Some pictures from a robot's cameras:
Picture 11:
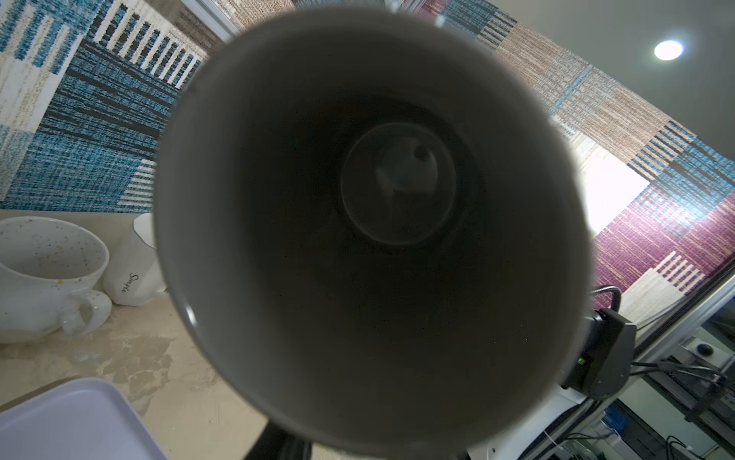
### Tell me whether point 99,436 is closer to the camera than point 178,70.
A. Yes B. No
A

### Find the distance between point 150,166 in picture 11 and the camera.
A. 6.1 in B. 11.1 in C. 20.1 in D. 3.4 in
C

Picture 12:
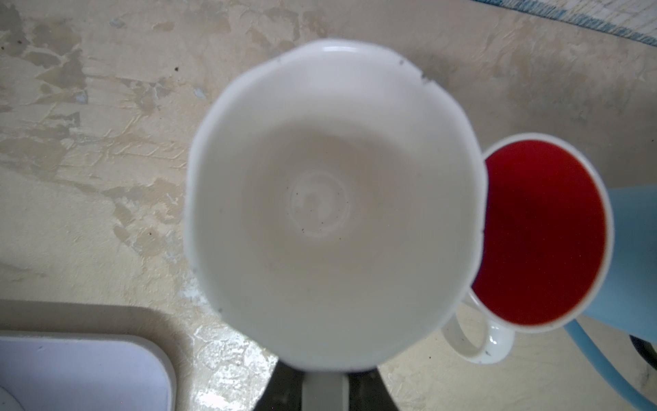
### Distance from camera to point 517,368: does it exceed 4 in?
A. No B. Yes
B

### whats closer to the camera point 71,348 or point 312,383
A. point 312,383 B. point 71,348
A

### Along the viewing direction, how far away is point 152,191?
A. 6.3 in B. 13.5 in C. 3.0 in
A

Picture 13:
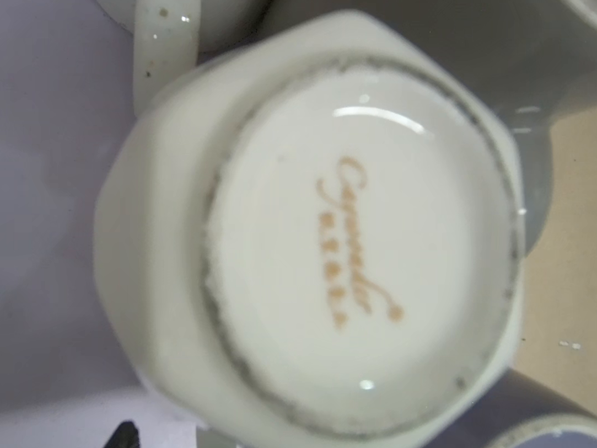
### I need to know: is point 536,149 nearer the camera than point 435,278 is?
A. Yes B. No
B

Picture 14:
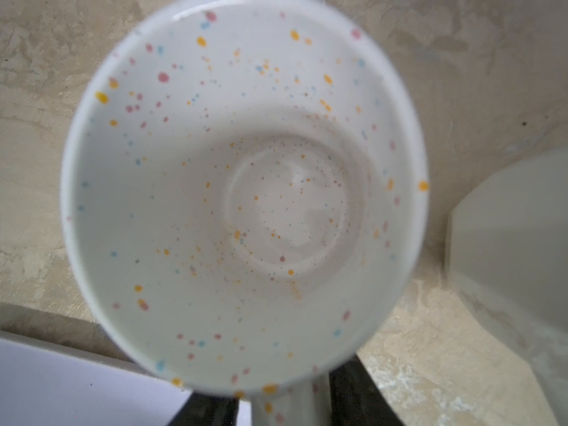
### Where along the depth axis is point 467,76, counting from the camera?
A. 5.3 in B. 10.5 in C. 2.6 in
A

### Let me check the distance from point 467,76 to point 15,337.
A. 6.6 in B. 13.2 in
B

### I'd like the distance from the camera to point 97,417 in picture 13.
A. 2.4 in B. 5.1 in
B

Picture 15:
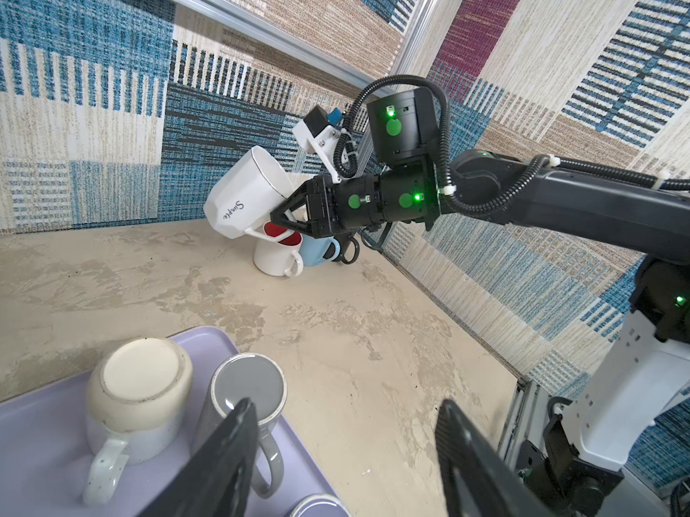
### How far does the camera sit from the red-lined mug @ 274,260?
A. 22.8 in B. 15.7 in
A

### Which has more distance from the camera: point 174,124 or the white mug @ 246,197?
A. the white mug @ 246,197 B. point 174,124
B

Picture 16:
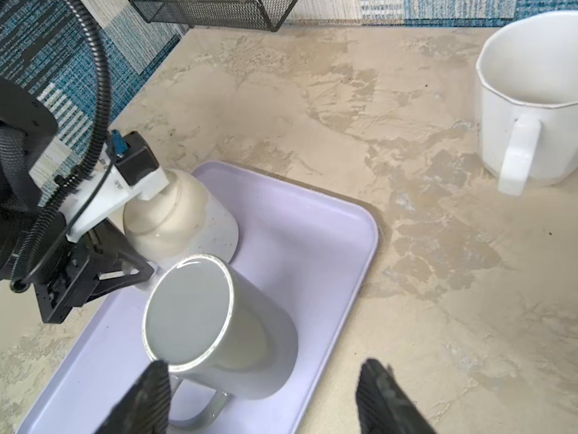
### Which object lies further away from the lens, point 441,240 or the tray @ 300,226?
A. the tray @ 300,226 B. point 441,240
A

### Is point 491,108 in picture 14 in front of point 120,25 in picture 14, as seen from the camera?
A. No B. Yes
B

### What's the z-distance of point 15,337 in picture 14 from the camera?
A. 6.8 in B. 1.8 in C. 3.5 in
A

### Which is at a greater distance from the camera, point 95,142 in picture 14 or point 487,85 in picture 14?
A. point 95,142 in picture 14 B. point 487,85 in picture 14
B

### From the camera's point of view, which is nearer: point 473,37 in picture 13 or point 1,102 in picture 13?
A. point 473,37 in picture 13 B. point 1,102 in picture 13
A

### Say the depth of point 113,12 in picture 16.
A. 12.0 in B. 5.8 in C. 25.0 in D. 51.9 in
C

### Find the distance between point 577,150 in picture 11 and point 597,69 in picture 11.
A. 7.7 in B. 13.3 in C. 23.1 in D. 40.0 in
A

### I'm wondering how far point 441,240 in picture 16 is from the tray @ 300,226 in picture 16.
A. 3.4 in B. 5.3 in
B

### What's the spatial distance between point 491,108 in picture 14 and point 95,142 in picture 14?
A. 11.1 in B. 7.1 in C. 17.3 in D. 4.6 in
B

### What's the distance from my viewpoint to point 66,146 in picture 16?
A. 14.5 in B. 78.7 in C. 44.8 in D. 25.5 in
D

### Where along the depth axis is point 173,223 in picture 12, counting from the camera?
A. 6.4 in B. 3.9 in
A

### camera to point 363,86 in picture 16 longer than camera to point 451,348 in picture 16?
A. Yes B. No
A

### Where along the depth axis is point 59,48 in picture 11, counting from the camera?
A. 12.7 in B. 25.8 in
A

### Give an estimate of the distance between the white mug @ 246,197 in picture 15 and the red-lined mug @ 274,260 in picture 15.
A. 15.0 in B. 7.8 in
B

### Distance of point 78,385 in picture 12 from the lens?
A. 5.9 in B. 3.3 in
A

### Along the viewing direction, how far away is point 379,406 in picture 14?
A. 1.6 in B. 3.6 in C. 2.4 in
C

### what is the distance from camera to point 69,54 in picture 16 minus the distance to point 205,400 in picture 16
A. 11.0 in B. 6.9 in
A

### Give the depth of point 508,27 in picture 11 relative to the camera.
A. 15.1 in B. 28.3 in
B

